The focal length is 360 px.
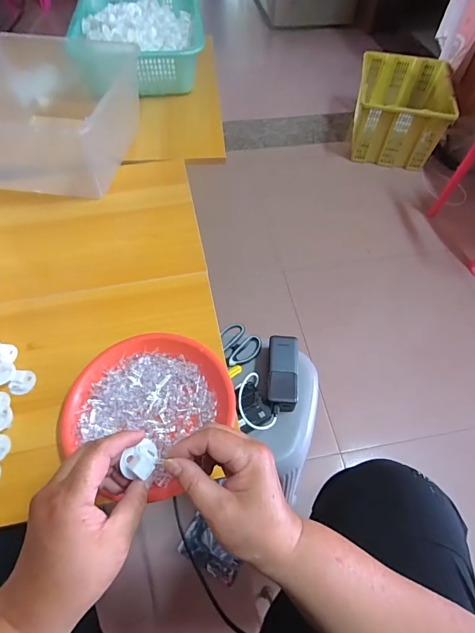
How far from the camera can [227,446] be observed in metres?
0.282

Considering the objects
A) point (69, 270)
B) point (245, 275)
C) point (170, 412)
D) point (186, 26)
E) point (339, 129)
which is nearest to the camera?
point (170, 412)

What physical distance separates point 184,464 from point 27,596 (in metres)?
0.123

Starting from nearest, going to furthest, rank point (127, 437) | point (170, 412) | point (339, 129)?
point (127, 437)
point (170, 412)
point (339, 129)

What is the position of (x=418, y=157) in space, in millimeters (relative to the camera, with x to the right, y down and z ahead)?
(702, -619, 1395)

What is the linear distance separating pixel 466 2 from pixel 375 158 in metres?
0.665

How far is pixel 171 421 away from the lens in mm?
426

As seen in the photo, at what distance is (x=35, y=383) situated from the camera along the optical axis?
0.463 meters

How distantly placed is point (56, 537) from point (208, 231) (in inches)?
46.02

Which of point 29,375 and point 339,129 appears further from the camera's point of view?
point 339,129

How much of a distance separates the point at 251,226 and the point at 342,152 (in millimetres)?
549

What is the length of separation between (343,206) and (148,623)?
1.370m

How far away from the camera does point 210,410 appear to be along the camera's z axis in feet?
1.421

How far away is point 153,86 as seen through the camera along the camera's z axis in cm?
81.3

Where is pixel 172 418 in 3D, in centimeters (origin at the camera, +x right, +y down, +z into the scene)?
(-7.7, 12.2, 42.8)

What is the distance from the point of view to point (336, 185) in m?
1.426

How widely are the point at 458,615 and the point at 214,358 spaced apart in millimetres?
320

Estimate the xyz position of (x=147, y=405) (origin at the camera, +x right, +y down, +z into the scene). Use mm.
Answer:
(-109, 107, 433)

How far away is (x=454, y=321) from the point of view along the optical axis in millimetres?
1163

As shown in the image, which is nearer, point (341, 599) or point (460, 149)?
point (341, 599)

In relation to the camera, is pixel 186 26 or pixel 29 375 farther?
pixel 186 26

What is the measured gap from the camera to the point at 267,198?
4.786 ft

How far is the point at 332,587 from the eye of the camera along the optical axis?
10.39 inches
